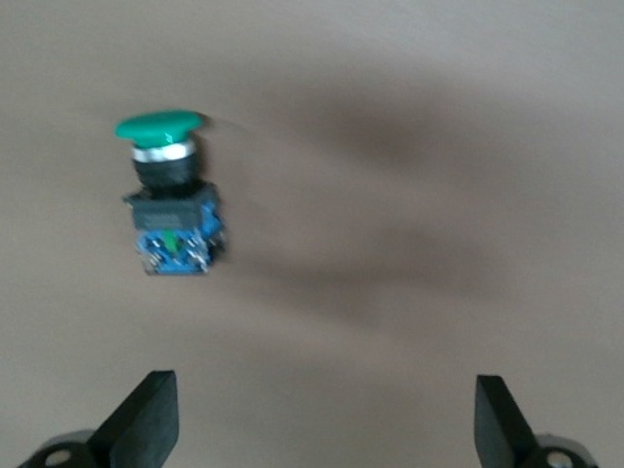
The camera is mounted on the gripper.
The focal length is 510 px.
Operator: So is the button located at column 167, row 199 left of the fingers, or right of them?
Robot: left
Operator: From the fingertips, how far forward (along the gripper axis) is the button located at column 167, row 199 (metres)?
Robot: approx. 0.088 metres
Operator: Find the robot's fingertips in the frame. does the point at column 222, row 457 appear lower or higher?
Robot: lower
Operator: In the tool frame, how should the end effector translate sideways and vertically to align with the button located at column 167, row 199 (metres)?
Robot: 0.083 metres left and 0.051 metres up
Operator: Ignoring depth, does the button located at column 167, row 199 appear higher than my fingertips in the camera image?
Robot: yes
